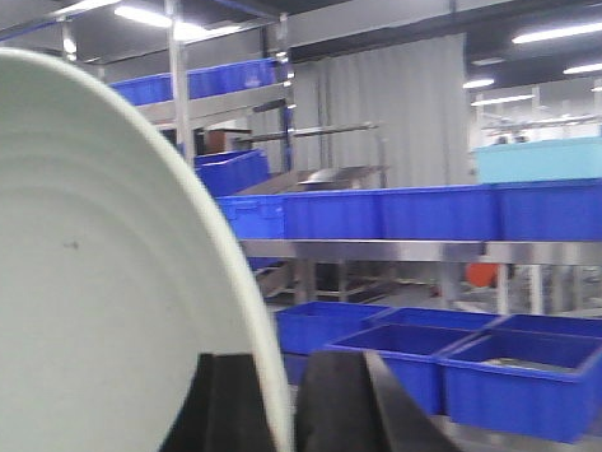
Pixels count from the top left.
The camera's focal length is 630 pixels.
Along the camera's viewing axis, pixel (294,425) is 0.09m out.
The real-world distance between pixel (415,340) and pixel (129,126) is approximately 2.08m.
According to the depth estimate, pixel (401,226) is 1.88m from the camera.
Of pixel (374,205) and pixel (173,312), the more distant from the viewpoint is pixel (374,205).
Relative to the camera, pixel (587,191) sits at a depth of 1.53m.
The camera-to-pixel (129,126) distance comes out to 0.14m.
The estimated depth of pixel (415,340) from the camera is 2.14m.
